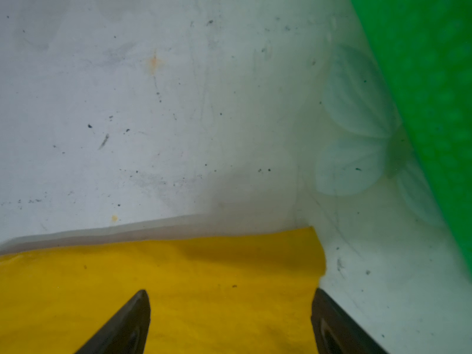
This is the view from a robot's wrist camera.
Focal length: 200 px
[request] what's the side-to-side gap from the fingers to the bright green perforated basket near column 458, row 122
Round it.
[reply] 9 centimeters to the right
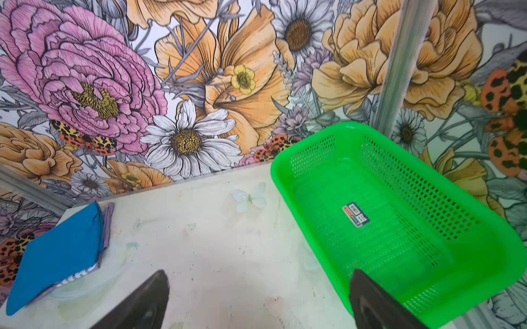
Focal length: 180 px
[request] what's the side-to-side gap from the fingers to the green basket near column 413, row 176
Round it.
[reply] 31 centimeters to the right
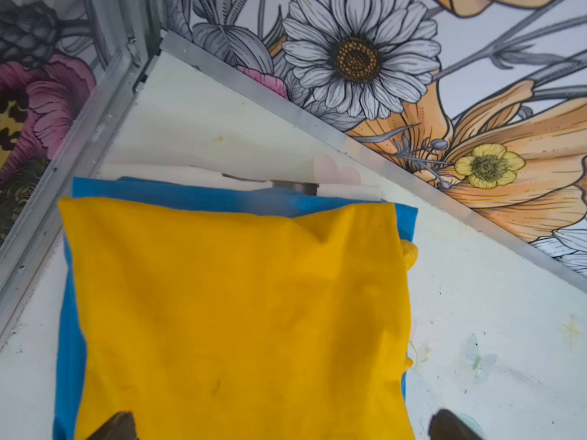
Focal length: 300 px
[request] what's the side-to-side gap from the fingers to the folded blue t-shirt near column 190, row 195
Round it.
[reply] 6 centimeters to the left
